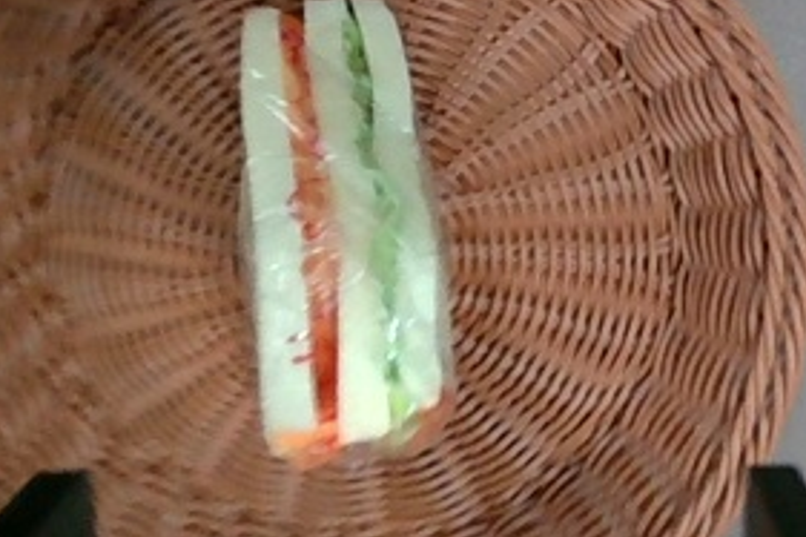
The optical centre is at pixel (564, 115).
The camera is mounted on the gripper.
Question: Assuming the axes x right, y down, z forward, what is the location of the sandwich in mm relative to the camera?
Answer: (-61, 36, 305)

